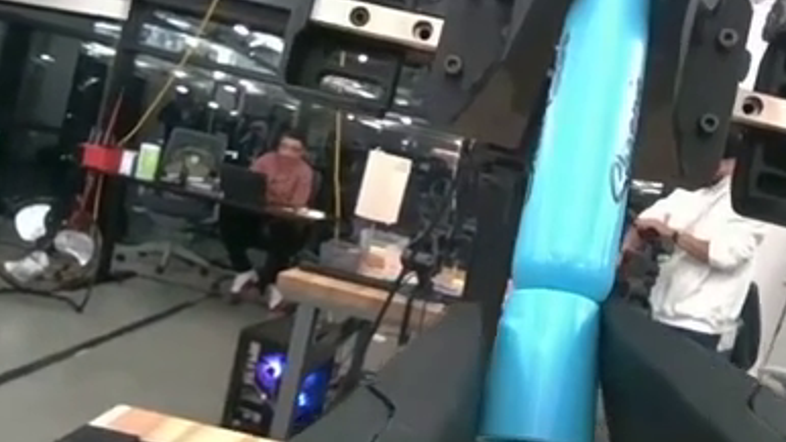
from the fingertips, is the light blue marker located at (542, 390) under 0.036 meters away yes
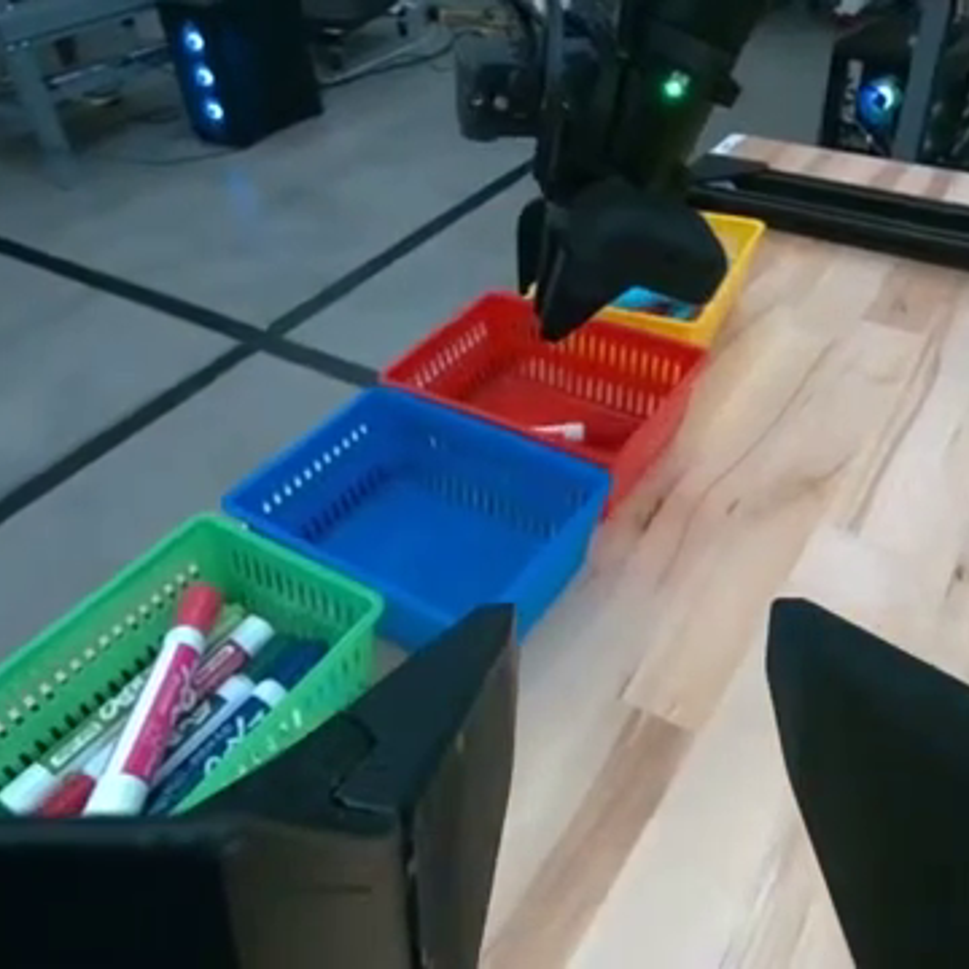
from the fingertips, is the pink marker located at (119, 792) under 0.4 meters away yes
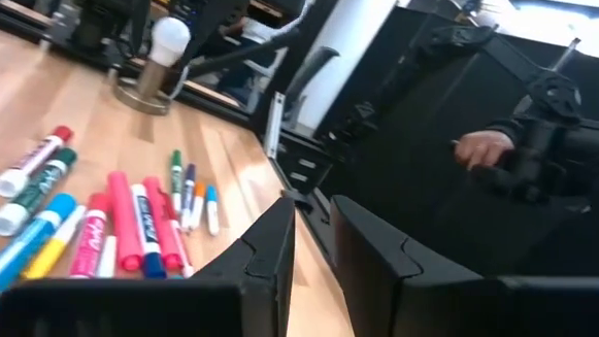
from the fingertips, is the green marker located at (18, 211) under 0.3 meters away yes
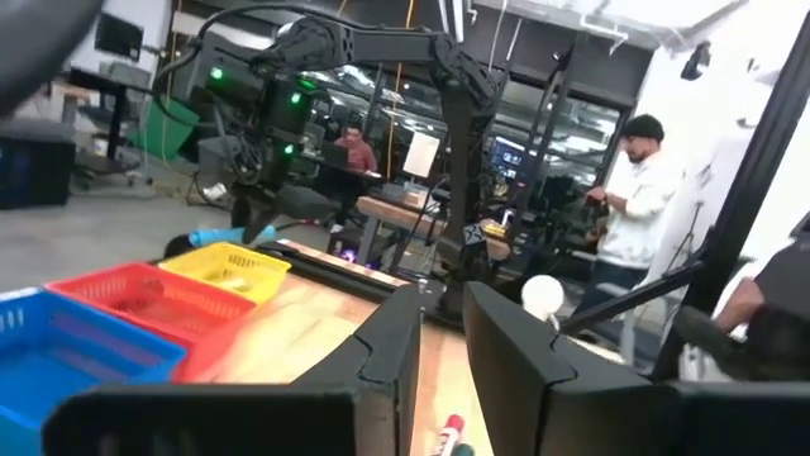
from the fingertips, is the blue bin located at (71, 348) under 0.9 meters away yes
